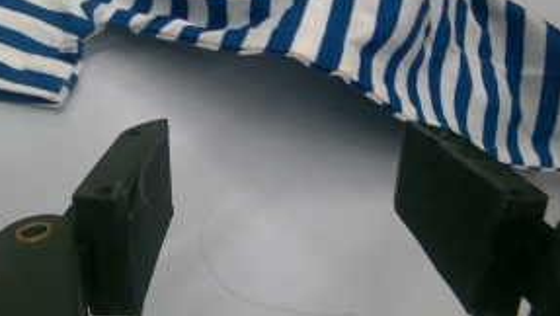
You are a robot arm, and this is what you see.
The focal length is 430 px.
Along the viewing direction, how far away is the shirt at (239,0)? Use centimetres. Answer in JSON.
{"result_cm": 18.9}
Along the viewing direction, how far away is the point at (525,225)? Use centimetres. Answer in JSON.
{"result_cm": 7.5}
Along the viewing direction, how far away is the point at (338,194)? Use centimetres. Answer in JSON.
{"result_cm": 19.7}
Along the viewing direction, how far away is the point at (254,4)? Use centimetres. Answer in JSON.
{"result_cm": 19.1}
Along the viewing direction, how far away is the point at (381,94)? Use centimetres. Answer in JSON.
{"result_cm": 20.2}
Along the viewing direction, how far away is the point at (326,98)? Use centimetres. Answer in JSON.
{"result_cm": 22.5}
